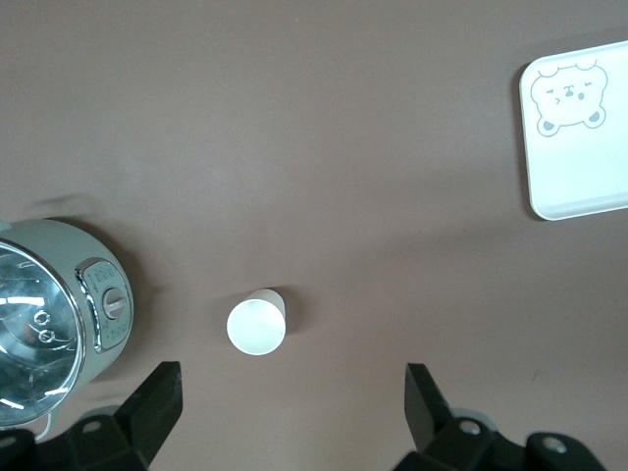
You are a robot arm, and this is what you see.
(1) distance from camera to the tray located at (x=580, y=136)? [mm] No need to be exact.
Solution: 525
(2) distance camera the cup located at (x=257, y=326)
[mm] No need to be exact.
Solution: 468
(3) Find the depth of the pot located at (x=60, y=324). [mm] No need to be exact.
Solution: 512
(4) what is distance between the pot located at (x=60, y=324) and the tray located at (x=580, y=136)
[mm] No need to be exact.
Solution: 761
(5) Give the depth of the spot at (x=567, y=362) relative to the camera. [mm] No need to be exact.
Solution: 580
